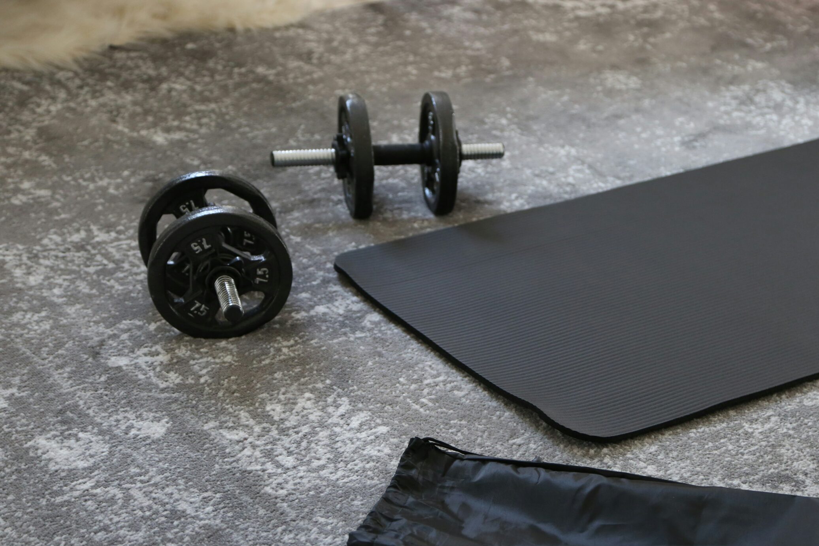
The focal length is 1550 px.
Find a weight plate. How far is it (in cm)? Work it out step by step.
Position in the image: (214, 259)
Endpoints: (148, 282), (291, 259)
Size in the image = √((291 - 148)² + (282 - 259)²) = 145 px
Real size ≈ 19.2 cm
Distance = focal length · real size / size in the image = 1550 · 19.2 / 145 = 205.2 cm
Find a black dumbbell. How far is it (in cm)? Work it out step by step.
Position in the image: (367, 156)
Endpoints: (270, 156), (505, 152)
Size in the image = √((505 - 270)² + (156 - 152)²) = 235 px
Real size ≈ 35.5 cm
Distance = focal length · real size / size in the image = 1550 · 35.5 / 235 = 234.1 cm
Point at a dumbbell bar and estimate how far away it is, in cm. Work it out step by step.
Position in the image: (385, 155)
Endpoints: (270, 159), (505, 149)
Size in the image = √((505 - 270)² + (159 - 149)²) = 235 px
Real size ≈ 35.9 cm
Distance = focal length · real size / size in the image = 1550 · 35.9 / 235 = 236.8 cm
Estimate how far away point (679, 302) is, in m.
2.177
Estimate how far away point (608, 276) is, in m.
2.235
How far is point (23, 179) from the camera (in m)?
2.469
